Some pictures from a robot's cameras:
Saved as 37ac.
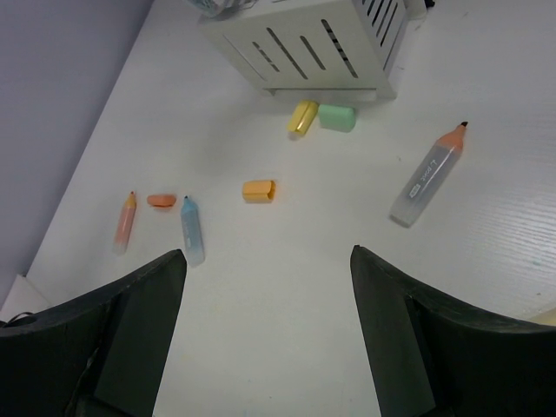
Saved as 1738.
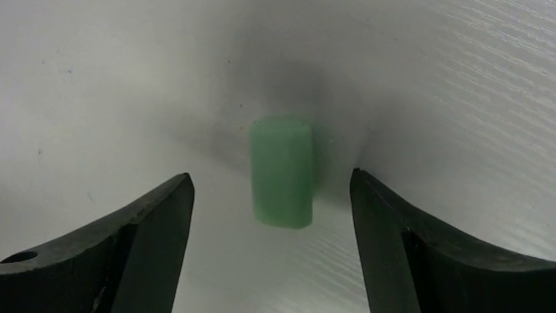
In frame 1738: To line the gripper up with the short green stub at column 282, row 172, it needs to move 0.4 cm to the right.
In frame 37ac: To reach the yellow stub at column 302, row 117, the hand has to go right.
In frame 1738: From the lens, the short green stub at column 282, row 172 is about 14.3 cm away.
